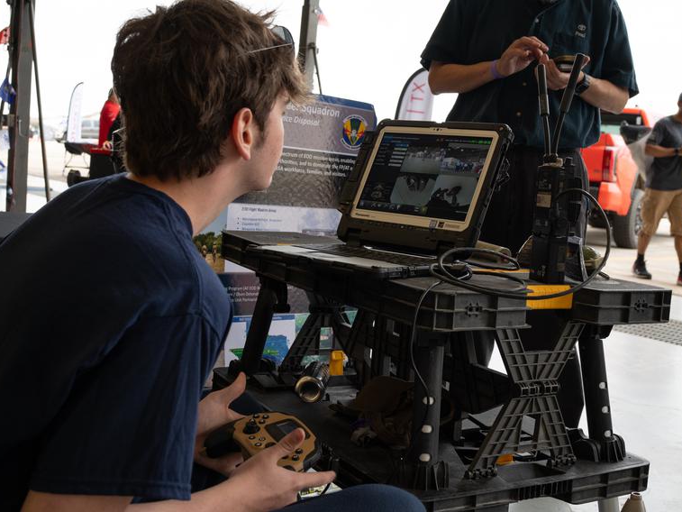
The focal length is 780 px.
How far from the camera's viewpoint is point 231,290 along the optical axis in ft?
9.57

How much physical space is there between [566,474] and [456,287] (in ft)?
1.58

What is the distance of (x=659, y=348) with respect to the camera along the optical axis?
14.3 ft

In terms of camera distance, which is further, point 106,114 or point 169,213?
point 106,114

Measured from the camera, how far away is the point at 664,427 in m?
3.00

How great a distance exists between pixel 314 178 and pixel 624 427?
1.53 metres

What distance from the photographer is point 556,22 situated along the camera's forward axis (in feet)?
6.92

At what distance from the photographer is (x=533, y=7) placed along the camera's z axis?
2.14 metres

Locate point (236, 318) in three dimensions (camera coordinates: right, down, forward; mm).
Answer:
(-389, 233, 2895)

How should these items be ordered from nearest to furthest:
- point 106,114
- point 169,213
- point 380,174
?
point 169,213 → point 380,174 → point 106,114

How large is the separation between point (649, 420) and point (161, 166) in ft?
8.78

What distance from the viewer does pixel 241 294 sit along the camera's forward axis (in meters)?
2.93

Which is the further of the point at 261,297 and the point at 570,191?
the point at 261,297

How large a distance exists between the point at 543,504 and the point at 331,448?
978 millimetres

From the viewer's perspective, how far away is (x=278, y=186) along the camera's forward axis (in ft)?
9.63

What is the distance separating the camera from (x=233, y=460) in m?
1.33

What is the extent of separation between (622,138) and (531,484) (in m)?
6.98

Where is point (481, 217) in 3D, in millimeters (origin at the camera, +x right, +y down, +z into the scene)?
(297, -81, 1632)

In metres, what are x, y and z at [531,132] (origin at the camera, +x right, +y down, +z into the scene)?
(0.52, -0.34, 2.10)

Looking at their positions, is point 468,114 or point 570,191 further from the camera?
point 468,114

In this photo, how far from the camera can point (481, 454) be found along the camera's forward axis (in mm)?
1428

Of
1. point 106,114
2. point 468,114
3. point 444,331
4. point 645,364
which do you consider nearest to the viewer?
point 444,331

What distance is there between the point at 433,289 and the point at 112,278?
24.3 inches
